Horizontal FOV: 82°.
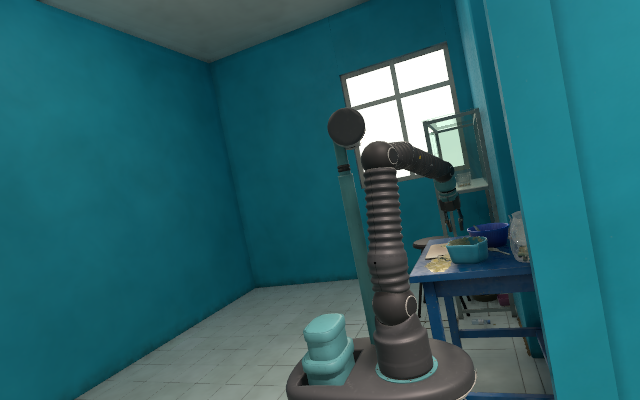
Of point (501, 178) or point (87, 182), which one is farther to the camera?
point (87, 182)

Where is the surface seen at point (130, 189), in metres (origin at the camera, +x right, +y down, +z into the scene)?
(-1.440, -0.080, 2.797)

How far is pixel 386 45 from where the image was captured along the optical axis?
3.267 metres

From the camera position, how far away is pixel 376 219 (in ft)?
3.334

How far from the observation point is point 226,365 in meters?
2.247

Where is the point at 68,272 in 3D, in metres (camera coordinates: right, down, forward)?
(-1.560, 0.450, 2.284)

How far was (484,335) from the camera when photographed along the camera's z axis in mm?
1691

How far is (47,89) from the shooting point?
2.354 metres

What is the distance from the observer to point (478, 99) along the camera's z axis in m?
2.166

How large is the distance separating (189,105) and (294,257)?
6.023 ft

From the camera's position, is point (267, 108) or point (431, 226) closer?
point (431, 226)

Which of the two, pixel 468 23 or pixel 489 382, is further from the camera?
pixel 468 23

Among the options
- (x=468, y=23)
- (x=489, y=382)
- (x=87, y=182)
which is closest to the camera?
(x=489, y=382)

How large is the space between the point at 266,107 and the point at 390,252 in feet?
10.091

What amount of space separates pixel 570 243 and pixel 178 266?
2.862 metres

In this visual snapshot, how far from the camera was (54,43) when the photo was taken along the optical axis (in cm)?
244.7

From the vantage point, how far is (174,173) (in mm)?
3240

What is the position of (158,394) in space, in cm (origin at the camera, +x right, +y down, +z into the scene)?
(-89.9, 108.2, 204.9)

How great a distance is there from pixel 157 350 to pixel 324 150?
86.80 inches

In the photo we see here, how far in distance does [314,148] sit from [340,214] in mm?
698

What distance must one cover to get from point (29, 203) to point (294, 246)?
2252mm

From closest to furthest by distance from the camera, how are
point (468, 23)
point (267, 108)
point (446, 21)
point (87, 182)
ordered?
point (468, 23)
point (87, 182)
point (446, 21)
point (267, 108)

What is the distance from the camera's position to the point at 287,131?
12.188 feet
